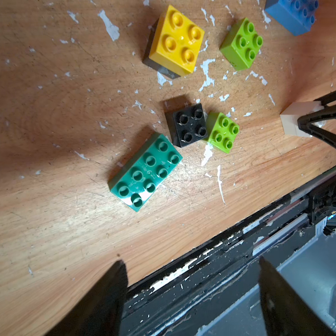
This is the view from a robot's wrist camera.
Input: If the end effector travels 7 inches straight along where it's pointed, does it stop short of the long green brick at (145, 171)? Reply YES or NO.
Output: NO
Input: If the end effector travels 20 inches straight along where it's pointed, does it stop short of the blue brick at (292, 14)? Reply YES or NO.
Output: NO
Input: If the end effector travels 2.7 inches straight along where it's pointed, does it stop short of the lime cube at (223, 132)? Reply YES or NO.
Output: YES
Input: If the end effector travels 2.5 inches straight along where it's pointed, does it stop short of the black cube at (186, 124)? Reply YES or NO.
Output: YES
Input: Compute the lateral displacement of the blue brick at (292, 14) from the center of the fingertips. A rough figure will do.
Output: right: 5 inches
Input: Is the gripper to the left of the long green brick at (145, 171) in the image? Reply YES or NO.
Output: NO
